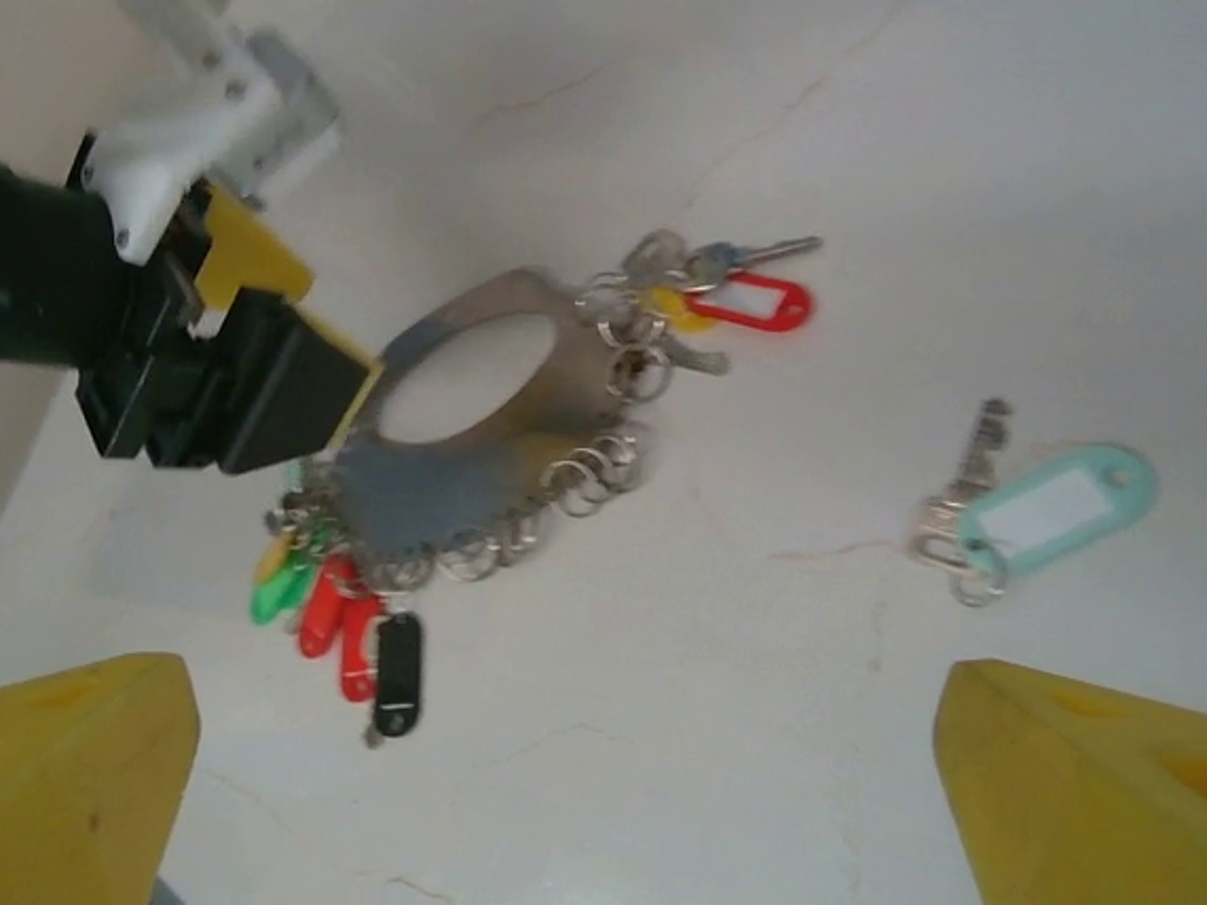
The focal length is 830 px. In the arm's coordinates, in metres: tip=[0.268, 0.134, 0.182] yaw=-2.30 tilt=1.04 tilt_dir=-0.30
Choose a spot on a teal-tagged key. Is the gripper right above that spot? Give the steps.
Teal-tagged key: at (1100, 487)
Spot straight below the gripper: (933, 747)
Offset right in the image: about 0.054 m
Offset up in the image: about 0.063 m
Image right, in the arm's axes = (cos(yaw), sin(yaw)) = (cos(-2.30), sin(-2.30)) = (-0.666, -0.746)
Image up, in the arm's axes = (-sin(yaw), cos(yaw)) = (0.746, -0.666)
Move = offset right * image right + offset up * image up = 0.054 * (-0.666, -0.746) + 0.063 * (0.746, -0.666) = (0.011, -0.082) m
New position = tip + move = (0.268, 0.134) + (0.011, -0.082) = (0.279, 0.052) m
Distance to move = sqrt(0.011^2 + (-0.082)^2) = 0.083 m
Lined up (within 0.02 m)? 0.083 >= 0.02, so no
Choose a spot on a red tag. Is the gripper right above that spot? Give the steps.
Red tag: at (753, 301)
Spot straight below the gripper: (933, 747)
Offset right in the image: about -0.035 m
Offset up in the image: about 0.151 m
Image right, in the arm's axes = (cos(yaw), sin(yaw)) = (cos(-2.30), sin(-2.30)) = (-0.666, -0.746)
Image up, in the arm's axes = (-sin(yaw), cos(yaw)) = (0.746, -0.666)
Move = offset right * image right + offset up * image up = -0.035 * (-0.666, -0.746) + 0.151 * (0.746, -0.666) = (0.136, -0.074) m
New position = tip + move = (0.268, 0.134) + (0.136, -0.074) = (0.404, 0.060) m
Distance to move = sqrt(0.136^2 + (-0.074)^2) = 0.155 m
Lined up (within 0.02 m)? 0.155 >= 0.02, so no
